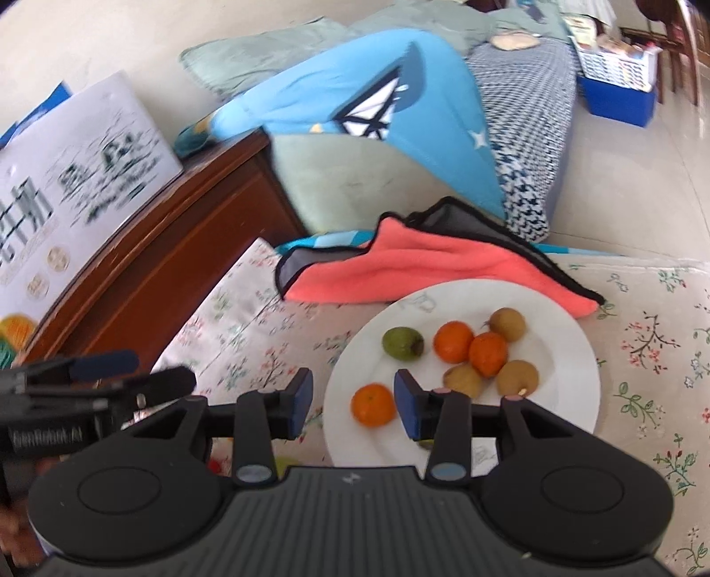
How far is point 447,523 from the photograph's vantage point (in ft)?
0.140

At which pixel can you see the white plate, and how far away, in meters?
[573,355], 0.192 meters

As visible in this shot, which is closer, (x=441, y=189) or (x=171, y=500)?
(x=171, y=500)

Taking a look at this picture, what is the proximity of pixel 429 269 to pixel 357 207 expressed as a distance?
0.170 m

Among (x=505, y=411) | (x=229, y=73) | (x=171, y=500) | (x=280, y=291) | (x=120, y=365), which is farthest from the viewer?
(x=229, y=73)

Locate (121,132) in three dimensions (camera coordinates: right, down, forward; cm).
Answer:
(-30.8, -22.5, 32.5)

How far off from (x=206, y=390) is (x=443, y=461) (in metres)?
0.338

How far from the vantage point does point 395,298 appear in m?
0.320

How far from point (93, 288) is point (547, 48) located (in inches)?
64.04

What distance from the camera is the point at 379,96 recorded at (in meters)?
0.285

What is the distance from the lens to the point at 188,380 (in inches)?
6.55

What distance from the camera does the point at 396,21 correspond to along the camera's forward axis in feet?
2.800

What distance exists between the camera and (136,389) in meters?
0.138

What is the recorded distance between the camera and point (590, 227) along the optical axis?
27.23 inches

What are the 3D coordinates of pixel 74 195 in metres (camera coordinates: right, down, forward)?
(-0.335, -0.125, 0.283)

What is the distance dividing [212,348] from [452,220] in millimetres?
315

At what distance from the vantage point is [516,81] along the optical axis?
1.988 feet

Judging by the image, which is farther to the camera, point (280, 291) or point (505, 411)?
point (280, 291)
